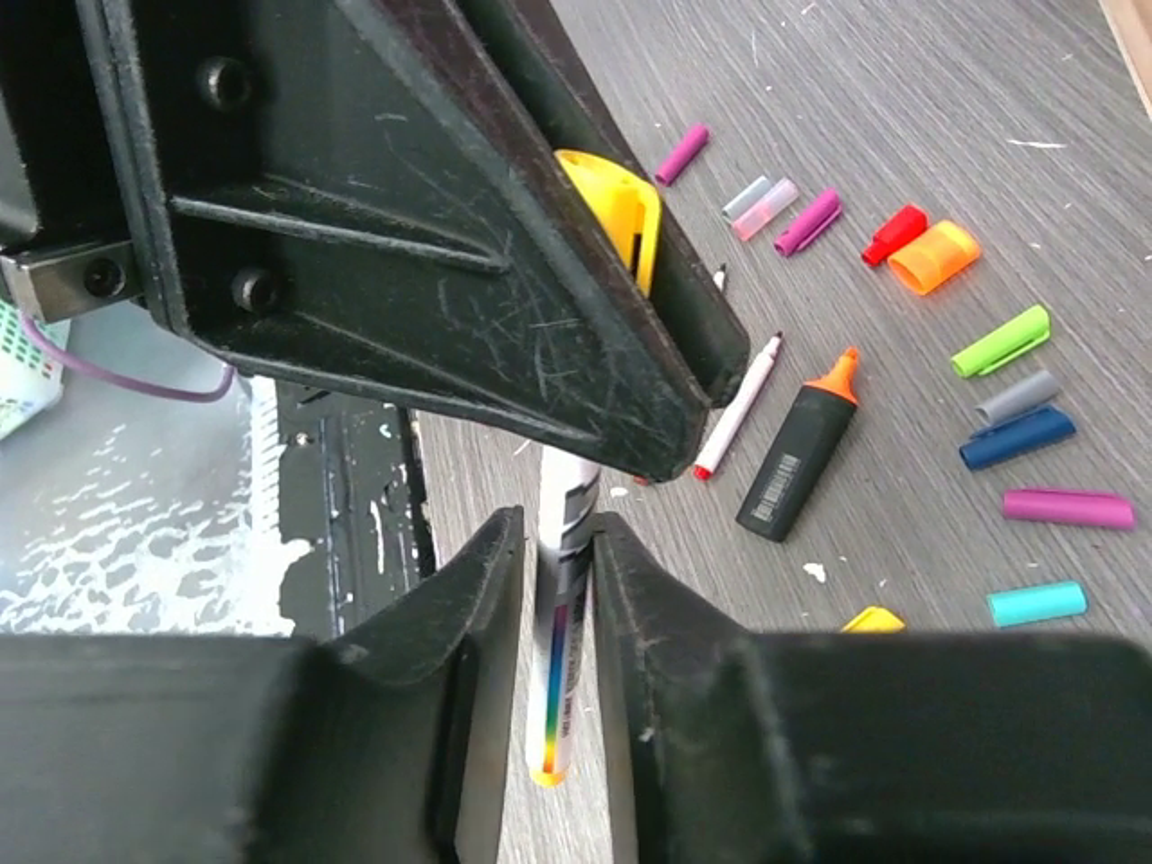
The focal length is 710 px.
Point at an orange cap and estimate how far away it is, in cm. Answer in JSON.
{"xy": [945, 247], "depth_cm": 33.1}
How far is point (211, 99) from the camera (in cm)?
9.2
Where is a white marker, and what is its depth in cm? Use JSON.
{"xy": [722, 431], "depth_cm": 35.1}
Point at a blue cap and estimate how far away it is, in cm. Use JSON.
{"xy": [1041, 427], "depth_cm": 28.5}
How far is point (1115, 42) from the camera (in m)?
0.350
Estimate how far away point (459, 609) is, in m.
0.090
